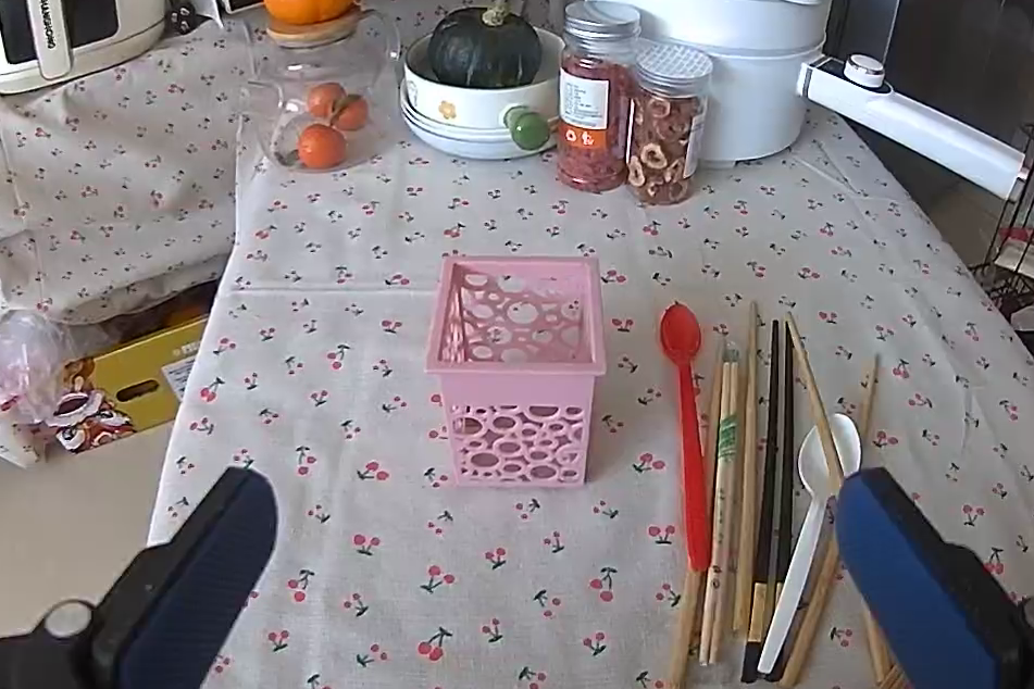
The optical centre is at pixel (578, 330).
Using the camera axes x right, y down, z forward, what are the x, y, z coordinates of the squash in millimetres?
(-57, -171, 542)

